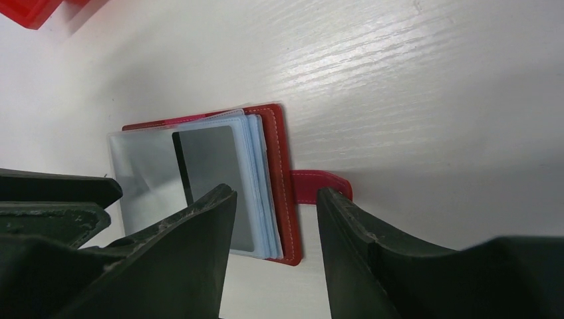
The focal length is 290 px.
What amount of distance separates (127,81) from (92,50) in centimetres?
5.3

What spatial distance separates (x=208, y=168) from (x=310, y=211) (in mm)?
77

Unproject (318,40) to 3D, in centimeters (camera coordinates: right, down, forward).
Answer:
(2.1, -6.3, 15.2)

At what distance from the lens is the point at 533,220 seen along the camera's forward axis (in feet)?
0.41

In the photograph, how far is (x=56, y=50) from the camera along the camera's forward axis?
0.28 m

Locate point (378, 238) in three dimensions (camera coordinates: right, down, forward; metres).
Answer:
(0.027, 0.022, 0.079)

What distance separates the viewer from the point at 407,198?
0.15m

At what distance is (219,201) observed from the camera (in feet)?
0.39

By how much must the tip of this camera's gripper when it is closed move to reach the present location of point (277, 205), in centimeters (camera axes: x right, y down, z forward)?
(0.1, 1.2, 3.6)

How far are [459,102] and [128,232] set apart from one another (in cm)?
29.4

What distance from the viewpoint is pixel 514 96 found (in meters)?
0.12

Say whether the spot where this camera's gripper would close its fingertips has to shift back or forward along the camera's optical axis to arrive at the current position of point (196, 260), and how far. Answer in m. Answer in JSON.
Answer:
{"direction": "back", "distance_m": 0.063}

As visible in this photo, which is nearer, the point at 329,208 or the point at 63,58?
the point at 329,208

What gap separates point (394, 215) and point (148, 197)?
0.20 metres

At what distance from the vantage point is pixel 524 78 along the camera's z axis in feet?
0.38

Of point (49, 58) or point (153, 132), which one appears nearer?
point (153, 132)

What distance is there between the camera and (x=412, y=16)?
129 millimetres

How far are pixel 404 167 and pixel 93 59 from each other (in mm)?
270

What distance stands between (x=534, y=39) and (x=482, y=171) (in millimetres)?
56

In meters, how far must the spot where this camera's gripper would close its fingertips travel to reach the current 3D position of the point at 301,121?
0.05

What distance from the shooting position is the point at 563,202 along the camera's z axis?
0.12 m

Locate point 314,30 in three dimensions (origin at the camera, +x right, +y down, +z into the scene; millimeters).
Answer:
(18, -68, 152)

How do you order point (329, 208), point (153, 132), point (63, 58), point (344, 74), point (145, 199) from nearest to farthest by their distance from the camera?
1. point (329, 208)
2. point (344, 74)
3. point (153, 132)
4. point (145, 199)
5. point (63, 58)

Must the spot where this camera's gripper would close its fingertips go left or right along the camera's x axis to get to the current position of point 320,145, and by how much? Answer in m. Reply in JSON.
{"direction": "right", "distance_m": 0.026}

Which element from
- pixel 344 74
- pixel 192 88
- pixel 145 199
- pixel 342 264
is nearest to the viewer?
pixel 342 264

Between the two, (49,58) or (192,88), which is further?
(49,58)

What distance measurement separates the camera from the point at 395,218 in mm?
153
